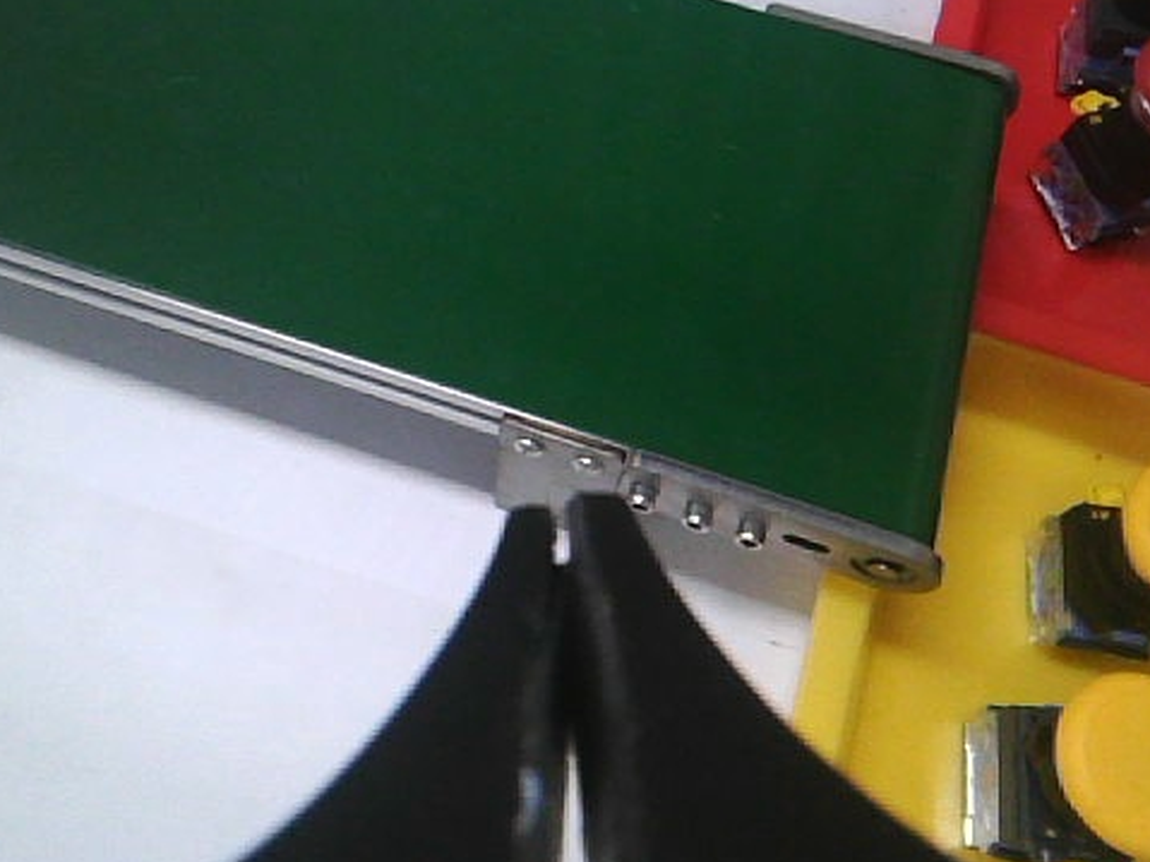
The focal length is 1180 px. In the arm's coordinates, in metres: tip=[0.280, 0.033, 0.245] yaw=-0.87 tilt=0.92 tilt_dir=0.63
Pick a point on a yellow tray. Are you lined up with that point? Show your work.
Yellow tray: pixel (903, 671)
Going straight down, the gripper lands at: (511, 858)
Gap right in the picture ≈ 0.110 m
Gap up in the picture ≈ 0.047 m
Picture right, in the arm's axes = (cos(yaw), sin(yaw)) = (cos(-0.87), sin(-0.87)) = (0.645, -0.764)
Picture up, in the arm's axes = (-sin(yaw), cos(yaw)) = (0.764, 0.645)
Move = gap right × picture right + gap up × picture up = 0.110 × (0.645, -0.764) + 0.047 × (0.764, 0.645) = (0.107, -0.054) m
Goal = tip + move = (0.280, 0.033) + (0.107, -0.054) = (0.387, -0.021) m
Length of the move = √(0.107² + (-0.054)²) = 0.120 m
Lined up (within 0.02 m)? 0.120 ≥ 0.02, so no
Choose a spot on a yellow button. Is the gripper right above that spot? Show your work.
Yellow button: pixel (1143, 767)
Going straight down, the gripper lands at: (511, 858)
Gap right in the picture ≈ 0.133 m
Gap up in the picture ≈ 0.009 m
Picture right, in the arm's axes = (cos(yaw), sin(yaw)) = (cos(-0.87), sin(-0.87)) = (0.645, -0.764)
Picture up, in the arm's axes = (-sin(yaw), cos(yaw)) = (0.764, 0.645)
Move = gap right × picture right + gap up × picture up = 0.133 × (0.645, -0.764) + 0.009 × (0.764, 0.645) = (0.093, -0.096) m
Goal = tip + move = (0.280, 0.033) + (0.093, -0.096) = (0.373, -0.063) m
Length of the move = √(0.093² + (-0.096)²) = 0.134 m
Lined up (within 0.02 m)? 0.134 ≥ 0.02, so no
